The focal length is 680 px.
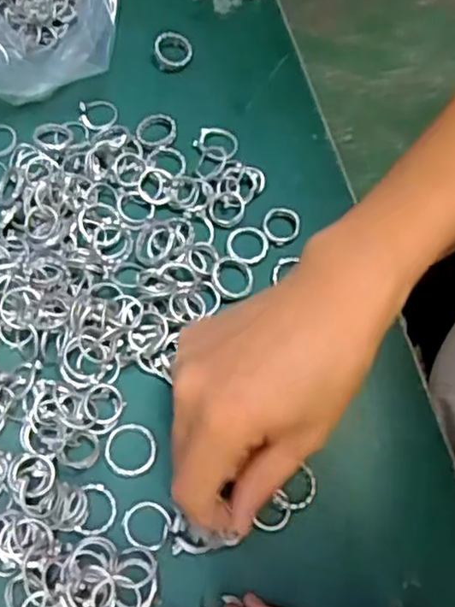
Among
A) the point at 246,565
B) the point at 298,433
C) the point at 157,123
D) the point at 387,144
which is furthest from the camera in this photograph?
the point at 387,144

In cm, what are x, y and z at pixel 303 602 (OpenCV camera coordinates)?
(3.3, 13.4, 30.7)

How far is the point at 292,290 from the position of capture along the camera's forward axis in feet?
0.940

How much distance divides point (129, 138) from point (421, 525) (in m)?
0.257

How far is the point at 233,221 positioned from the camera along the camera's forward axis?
14.96 inches

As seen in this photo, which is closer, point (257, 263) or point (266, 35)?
point (257, 263)

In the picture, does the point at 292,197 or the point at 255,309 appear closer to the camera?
the point at 255,309

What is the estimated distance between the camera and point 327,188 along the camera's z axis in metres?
0.391

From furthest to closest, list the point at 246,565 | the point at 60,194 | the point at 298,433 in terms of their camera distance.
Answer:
the point at 60,194 → the point at 246,565 → the point at 298,433

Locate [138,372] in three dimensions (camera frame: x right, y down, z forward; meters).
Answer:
(-0.046, 0.036, 0.345)

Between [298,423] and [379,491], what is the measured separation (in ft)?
0.265

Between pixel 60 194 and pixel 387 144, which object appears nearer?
pixel 60 194

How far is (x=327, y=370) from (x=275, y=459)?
1.74 inches

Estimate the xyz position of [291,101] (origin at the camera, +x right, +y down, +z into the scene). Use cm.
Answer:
(3.7, -12.0, 41.6)

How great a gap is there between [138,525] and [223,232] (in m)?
0.162

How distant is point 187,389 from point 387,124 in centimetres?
119.1

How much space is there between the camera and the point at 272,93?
415mm

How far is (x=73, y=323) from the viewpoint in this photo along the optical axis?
334mm

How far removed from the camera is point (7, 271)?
345 millimetres

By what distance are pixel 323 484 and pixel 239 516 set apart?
0.050 m

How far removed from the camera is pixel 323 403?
0.892 ft

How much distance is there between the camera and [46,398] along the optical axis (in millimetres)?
329

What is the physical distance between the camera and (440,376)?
1.286 feet
